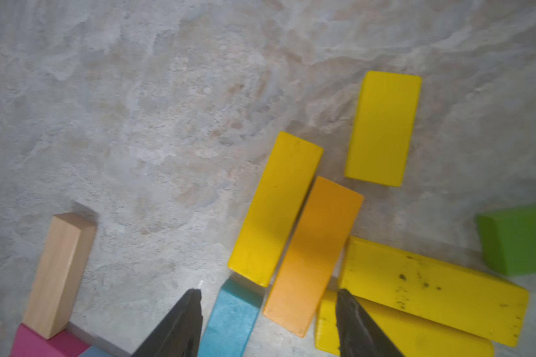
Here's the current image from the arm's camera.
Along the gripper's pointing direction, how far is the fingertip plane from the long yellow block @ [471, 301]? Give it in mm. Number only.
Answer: 18
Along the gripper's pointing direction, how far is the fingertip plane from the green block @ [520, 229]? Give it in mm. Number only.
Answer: 30
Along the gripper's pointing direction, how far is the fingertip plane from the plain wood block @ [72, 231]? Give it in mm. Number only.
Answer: 71
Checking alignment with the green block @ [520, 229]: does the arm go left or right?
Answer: right
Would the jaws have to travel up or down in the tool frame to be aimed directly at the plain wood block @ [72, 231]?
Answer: down
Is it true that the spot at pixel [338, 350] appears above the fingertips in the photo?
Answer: No
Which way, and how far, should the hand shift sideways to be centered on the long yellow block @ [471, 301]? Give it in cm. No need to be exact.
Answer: right by 11
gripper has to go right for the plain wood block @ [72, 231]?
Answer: No
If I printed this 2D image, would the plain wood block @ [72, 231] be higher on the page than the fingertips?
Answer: Yes
